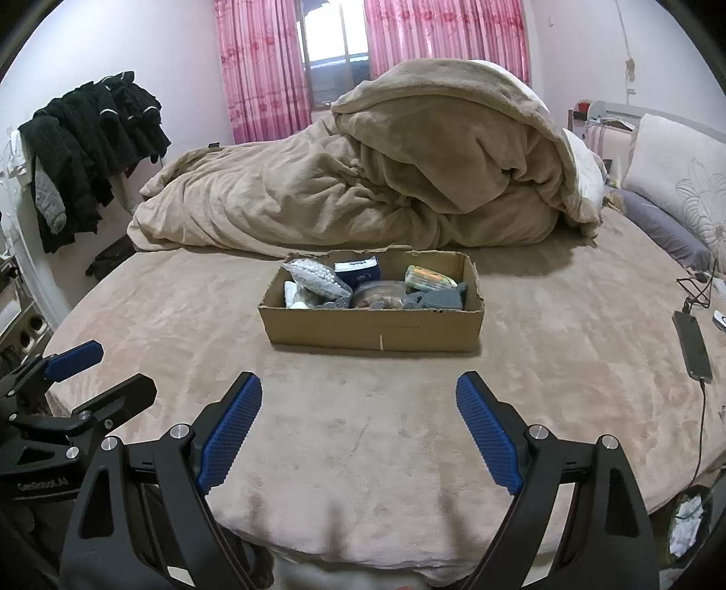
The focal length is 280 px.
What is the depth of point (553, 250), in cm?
49.4
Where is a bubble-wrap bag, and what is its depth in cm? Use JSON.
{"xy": [316, 277], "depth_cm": 33.9}
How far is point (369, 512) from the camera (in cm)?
18.5
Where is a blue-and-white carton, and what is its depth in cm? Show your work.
Position in the image: (357, 270)
Endpoints: (338, 277), (380, 270)
Apparent size = sqrt((380 - 338)^2 + (277 - 270)^2) = 43 px
Real size: about 5.3 cm
Distance = focal length * real size / apparent size = 280 * 5.3 / 43 = 34.5 cm
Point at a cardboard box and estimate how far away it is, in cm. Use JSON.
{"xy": [372, 329], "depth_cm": 30.3}
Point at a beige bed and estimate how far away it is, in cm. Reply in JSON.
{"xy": [363, 454], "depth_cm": 22.9}
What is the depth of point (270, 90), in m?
2.163
